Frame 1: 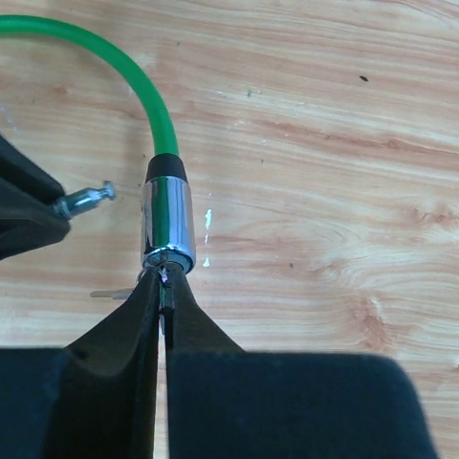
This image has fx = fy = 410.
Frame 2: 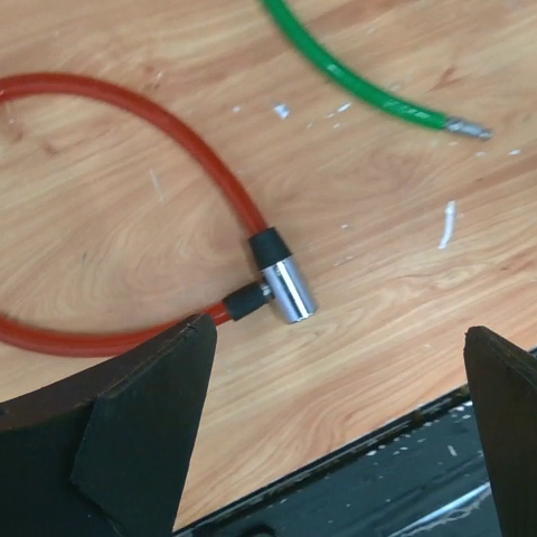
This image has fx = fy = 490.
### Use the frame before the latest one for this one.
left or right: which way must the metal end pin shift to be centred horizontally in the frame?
right

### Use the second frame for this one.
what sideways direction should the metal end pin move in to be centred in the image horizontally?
left

